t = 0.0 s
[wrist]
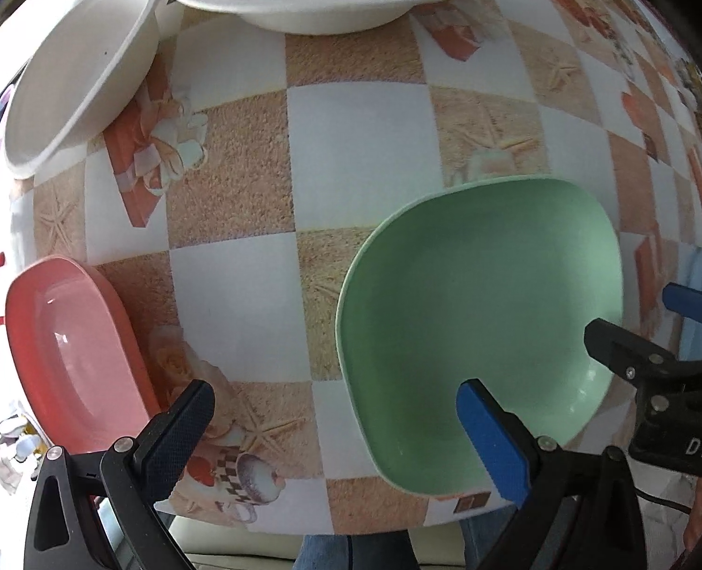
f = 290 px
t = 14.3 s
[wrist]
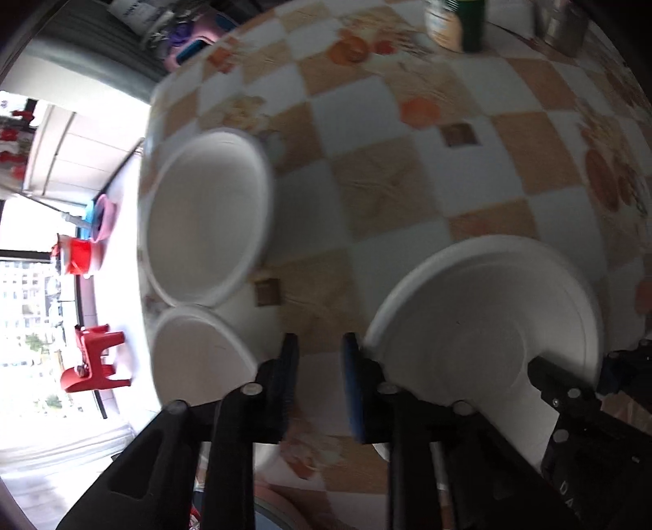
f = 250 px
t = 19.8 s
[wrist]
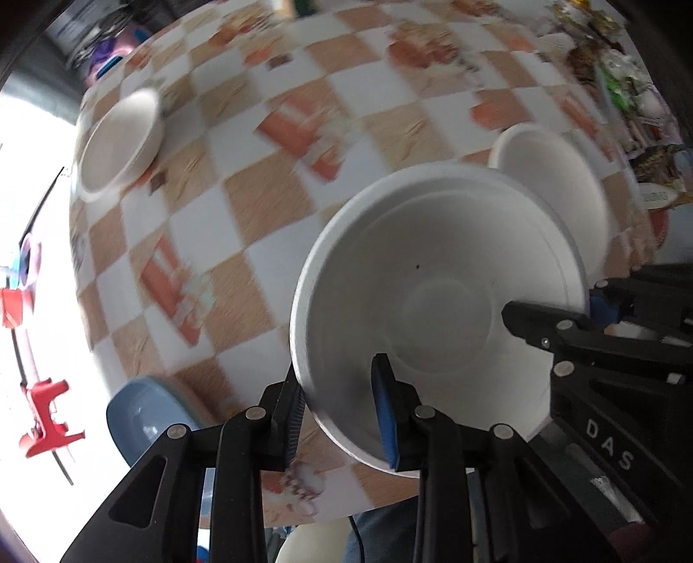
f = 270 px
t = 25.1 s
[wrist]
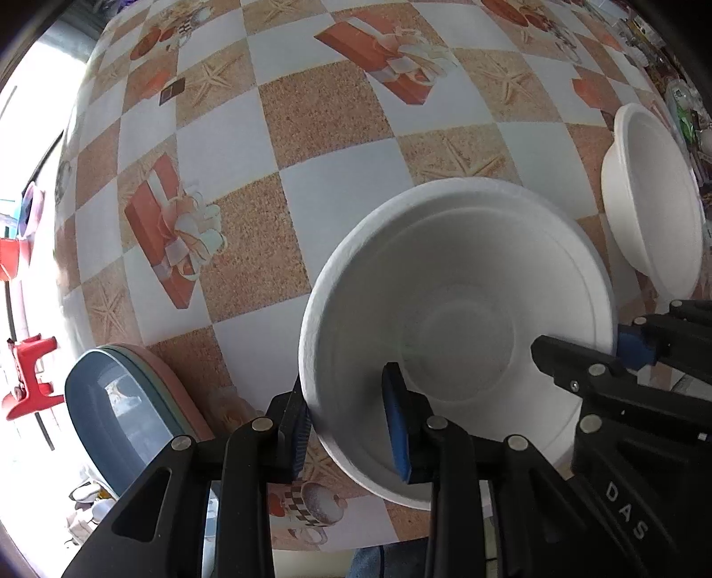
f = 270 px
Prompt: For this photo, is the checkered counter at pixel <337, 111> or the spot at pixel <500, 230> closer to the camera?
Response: the spot at pixel <500, 230>

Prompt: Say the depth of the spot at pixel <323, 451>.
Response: 5.5 in

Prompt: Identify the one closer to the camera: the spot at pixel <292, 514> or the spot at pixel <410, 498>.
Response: the spot at pixel <410, 498>

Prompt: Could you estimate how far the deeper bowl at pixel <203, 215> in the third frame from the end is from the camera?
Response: 7.9 in

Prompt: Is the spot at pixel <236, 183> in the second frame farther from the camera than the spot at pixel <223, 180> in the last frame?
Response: yep

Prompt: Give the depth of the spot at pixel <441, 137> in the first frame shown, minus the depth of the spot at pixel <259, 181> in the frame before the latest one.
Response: -3.7 in

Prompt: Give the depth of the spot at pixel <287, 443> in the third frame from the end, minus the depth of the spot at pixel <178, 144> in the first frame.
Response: 3.1 in

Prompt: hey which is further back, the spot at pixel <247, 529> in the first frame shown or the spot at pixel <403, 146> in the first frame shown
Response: the spot at pixel <247, 529> in the first frame shown

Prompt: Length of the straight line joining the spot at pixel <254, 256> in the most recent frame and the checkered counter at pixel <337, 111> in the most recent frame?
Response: 3.6 in

